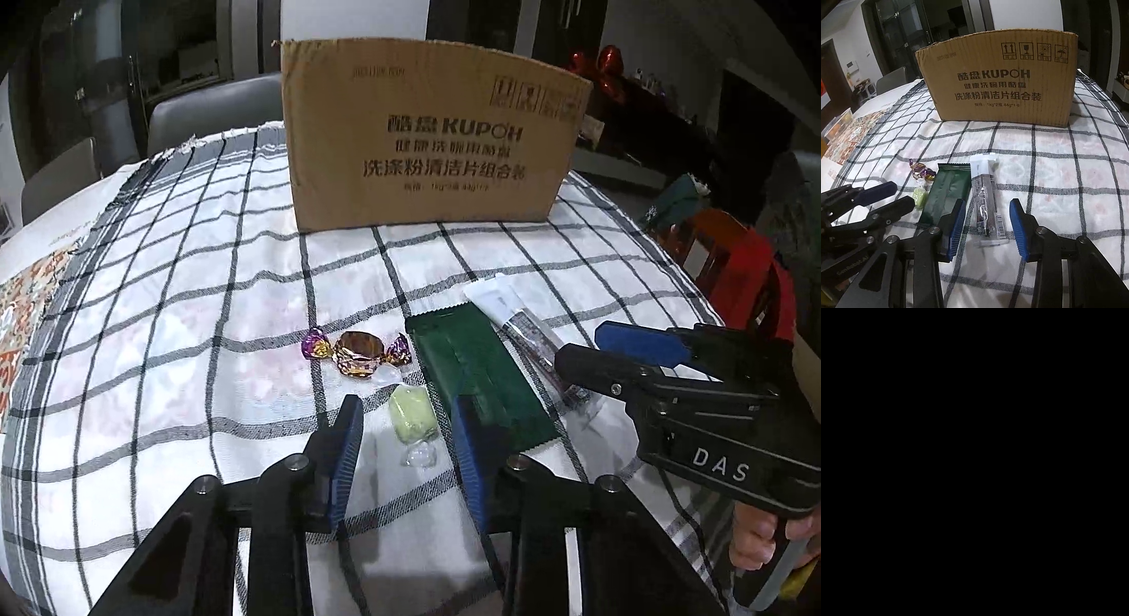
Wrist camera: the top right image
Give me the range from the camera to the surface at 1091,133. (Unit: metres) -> about 0.181 metres
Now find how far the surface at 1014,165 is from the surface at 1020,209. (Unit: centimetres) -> about 8.4 centimetres
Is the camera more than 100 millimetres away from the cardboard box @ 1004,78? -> yep
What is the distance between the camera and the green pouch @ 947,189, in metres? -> about 0.162 metres
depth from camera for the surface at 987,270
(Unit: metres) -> about 0.102 metres
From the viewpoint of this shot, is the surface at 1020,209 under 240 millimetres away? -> yep
